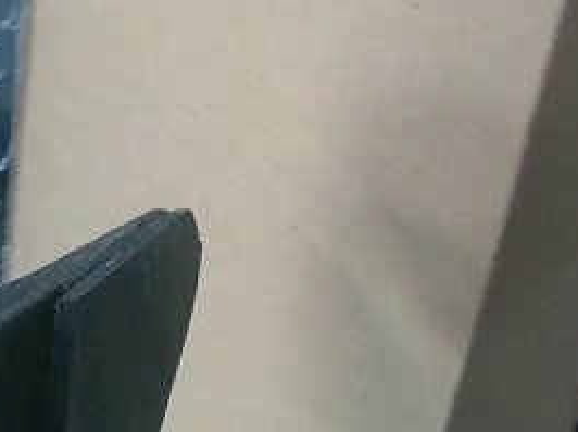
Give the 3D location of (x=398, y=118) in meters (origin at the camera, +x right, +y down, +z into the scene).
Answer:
(0.021, -0.019, 0.164)

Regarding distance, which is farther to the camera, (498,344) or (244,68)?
(244,68)

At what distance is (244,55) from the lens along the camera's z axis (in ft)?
0.648

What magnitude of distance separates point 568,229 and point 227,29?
91 millimetres

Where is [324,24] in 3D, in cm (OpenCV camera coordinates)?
(0.7, -4.0, 17.6)

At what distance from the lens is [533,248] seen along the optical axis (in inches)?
6.43

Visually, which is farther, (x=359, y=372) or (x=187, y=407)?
(x=187, y=407)

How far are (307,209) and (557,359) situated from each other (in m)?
0.067

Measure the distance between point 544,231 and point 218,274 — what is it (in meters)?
0.086

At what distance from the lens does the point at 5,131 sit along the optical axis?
0.457 metres

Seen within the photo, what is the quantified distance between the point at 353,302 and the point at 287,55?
5.5 centimetres

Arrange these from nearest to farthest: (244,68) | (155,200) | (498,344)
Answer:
(498,344)
(244,68)
(155,200)

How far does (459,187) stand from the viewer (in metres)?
0.156

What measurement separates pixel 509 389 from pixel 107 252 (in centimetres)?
9.8

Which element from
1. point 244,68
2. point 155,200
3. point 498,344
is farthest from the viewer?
point 155,200

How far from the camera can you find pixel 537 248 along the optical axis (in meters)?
0.165

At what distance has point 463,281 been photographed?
160 millimetres

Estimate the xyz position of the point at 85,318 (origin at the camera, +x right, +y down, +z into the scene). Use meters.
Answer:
(-0.023, 0.012, 0.108)

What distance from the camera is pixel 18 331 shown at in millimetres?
96

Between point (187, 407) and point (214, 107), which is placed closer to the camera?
point (214, 107)

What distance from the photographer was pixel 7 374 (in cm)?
9.0

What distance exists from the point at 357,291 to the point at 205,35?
7.3 centimetres

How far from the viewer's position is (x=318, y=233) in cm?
18.7
